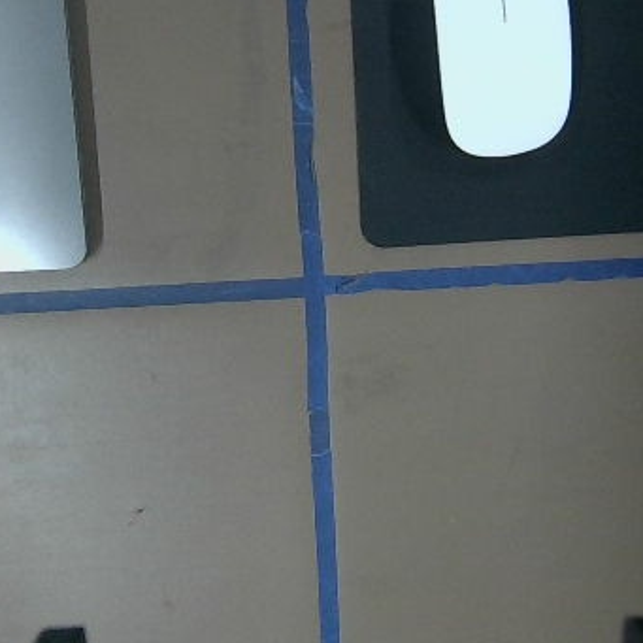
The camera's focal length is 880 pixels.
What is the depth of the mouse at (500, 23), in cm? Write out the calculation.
Real size: about 5.9 cm
Endpoints: (435, 29), (571, 18)
Size in the image = sqrt((571 - 435)^2 + (29 - 18)^2) = 136 px
Distance from the camera = focal length * real size / size in the image = 880 * 5.9 / 136 = 38.2 cm
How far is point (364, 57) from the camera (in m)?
0.41
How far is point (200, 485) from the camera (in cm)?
44.4
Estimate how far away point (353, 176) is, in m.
0.41
